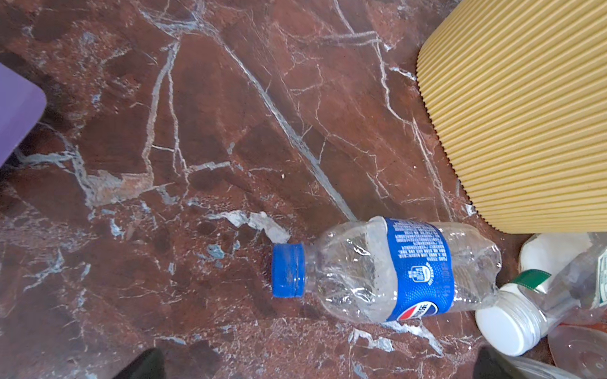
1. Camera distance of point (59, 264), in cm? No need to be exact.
~17 cm
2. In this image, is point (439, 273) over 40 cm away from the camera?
no
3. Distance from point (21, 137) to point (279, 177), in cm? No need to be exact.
~14 cm
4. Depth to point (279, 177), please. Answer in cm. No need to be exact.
~22 cm
